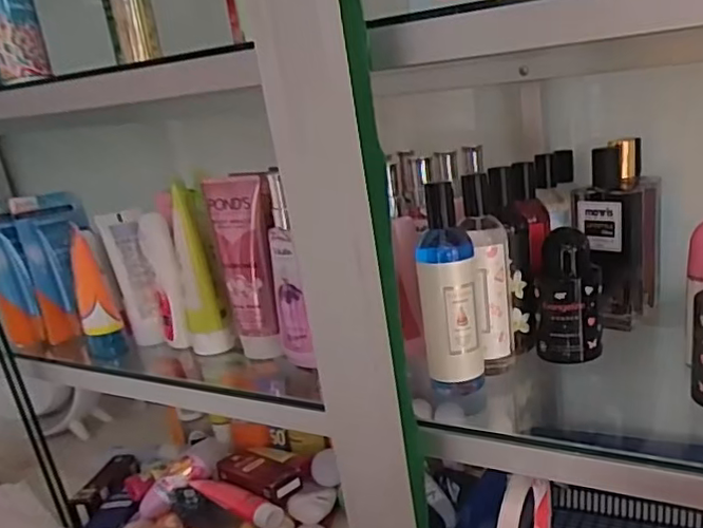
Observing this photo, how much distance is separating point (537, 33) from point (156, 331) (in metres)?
0.468

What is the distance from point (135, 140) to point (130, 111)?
2.51 inches

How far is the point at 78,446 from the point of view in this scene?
3.600 feet

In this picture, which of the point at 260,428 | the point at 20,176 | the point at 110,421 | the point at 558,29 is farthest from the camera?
the point at 20,176

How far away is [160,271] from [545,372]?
0.391 m

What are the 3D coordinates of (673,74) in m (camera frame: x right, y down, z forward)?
(0.290, -0.170, 0.539)

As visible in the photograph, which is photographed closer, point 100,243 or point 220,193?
point 220,193

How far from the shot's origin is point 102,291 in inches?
25.39

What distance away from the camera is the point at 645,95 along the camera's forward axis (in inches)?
22.05

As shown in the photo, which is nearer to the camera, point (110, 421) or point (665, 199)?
point (665, 199)

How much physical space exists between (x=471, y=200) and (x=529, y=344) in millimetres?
132

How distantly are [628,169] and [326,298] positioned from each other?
292 mm

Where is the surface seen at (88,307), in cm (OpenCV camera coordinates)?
(-23.8, 4.6, 64.0)

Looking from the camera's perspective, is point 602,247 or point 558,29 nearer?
point 602,247

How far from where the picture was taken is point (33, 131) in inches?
48.69

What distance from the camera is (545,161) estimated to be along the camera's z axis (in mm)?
547

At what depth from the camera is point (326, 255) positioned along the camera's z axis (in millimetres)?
399

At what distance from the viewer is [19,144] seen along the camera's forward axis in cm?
124.6

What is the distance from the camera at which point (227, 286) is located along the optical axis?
58.0 centimetres

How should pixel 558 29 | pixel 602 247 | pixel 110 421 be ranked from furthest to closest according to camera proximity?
pixel 110 421 > pixel 558 29 > pixel 602 247

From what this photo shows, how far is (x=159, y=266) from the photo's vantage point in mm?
628

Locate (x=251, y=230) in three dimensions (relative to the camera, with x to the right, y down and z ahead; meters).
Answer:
(-0.080, -0.025, 0.566)

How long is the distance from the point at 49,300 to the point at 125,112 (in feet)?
2.361
